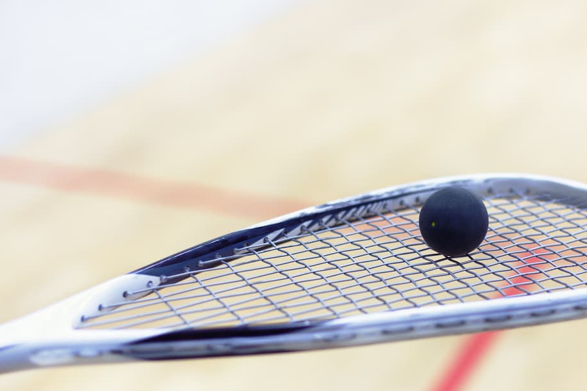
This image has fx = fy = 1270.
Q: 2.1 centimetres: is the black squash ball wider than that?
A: yes
